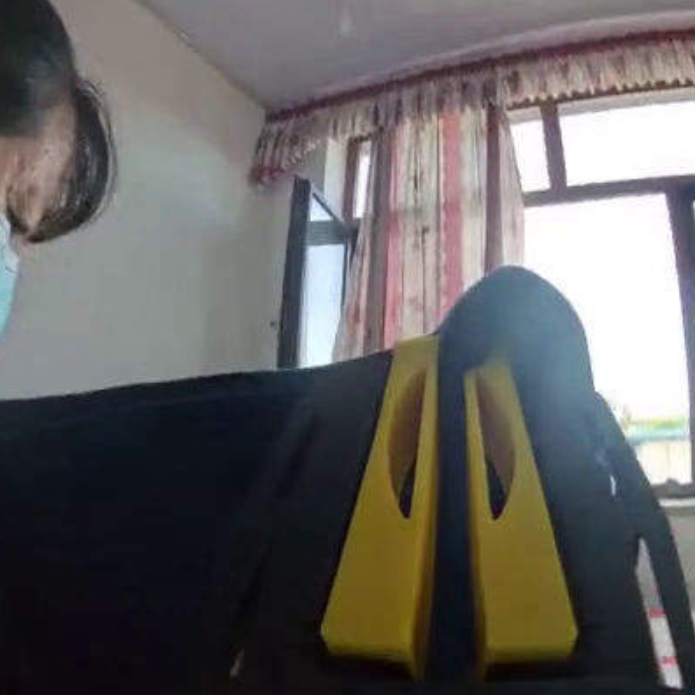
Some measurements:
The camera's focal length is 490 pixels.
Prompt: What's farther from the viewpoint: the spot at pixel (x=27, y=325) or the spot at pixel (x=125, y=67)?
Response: The spot at pixel (x=125, y=67)

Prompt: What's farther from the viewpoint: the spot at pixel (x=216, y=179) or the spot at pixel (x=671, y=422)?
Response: The spot at pixel (x=216, y=179)

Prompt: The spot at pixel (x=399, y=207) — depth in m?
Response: ~2.40 meters

